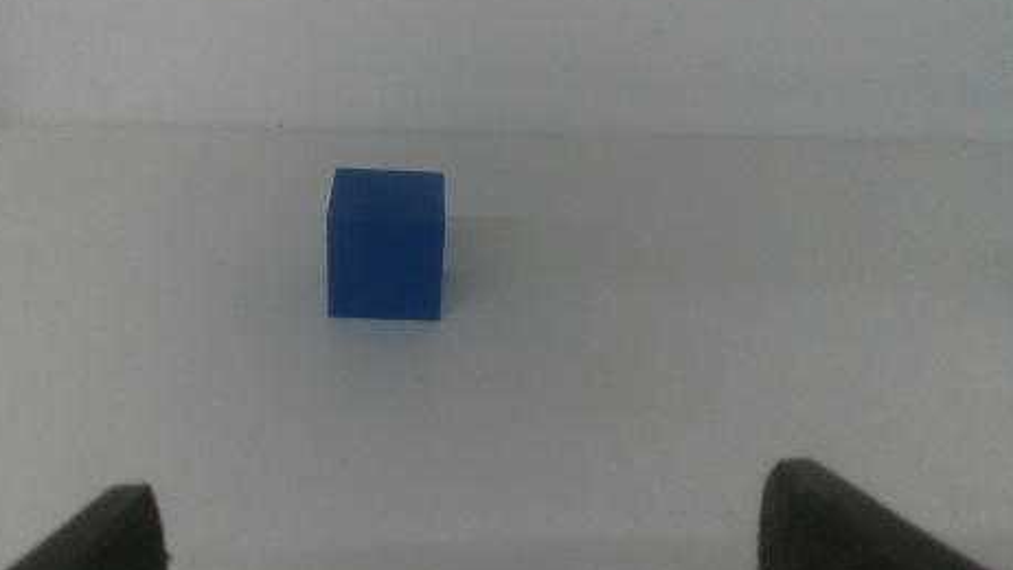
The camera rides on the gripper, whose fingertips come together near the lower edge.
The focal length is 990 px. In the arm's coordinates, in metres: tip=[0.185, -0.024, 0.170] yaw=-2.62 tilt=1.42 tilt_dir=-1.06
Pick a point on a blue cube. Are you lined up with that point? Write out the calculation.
Blue cube: at (387, 242)
Spot straight below the gripper: below the picture
Gap right in the picture: about -0.018 m
Gap up in the picture: about 0.284 m
Picture right, in the arm's axes = (cos(yaw), sin(yaw)) = (cos(-2.62), sin(-2.62)) = (-0.867, -0.498)
Picture up, in the arm's axes = (-sin(yaw), cos(yaw)) = (0.498, -0.867)
Move = gap right * picture right + gap up * picture up = -0.018 * (-0.867, -0.498) + 0.284 * (0.498, -0.867) = (0.157, -0.237) m
Target = tip + move = (0.185, -0.024) + (0.157, -0.237) = (0.342, -0.261) m
Distance to move = sqrt(0.157^2 + (-0.237)^2) = 0.284 m
Lined up (within 0.02 m)? 0.284 >= 0.02, so no
